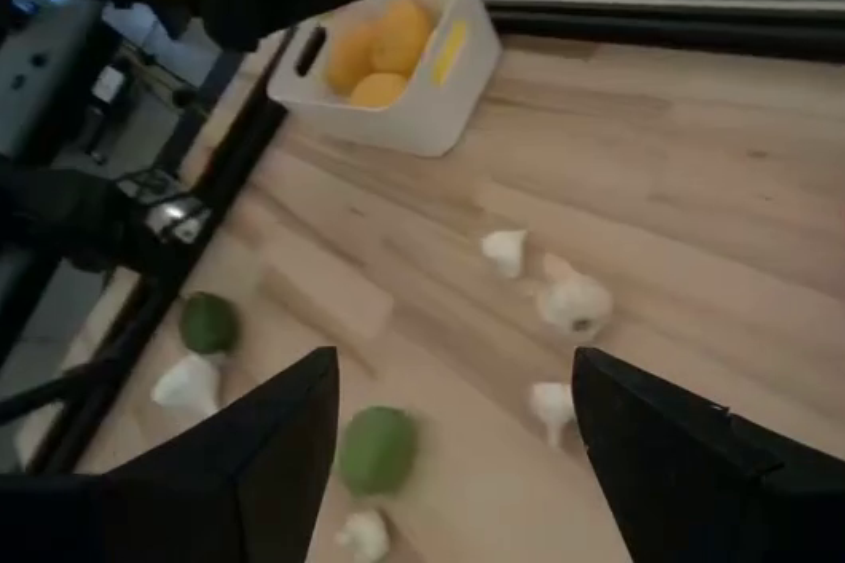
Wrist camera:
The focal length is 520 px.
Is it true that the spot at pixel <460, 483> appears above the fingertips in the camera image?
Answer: Nope.
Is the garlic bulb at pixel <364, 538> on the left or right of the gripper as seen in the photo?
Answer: It's left for the garlic bulb at pixel <364, 538>.
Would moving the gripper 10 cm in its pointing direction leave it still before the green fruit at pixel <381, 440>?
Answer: yep
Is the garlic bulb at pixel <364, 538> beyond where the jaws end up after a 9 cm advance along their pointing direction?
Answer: yep
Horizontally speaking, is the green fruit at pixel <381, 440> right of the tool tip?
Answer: nope
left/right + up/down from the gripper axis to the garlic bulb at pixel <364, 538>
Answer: To center the garlic bulb at pixel <364, 538> on the tool axis, the gripper moves 4.3 cm to the left and 22.2 cm down.
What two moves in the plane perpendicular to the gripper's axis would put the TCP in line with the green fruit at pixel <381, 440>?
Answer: It's 3.2 cm to the left and 16.4 cm down.
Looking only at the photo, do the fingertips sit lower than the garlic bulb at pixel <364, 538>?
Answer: Nope.
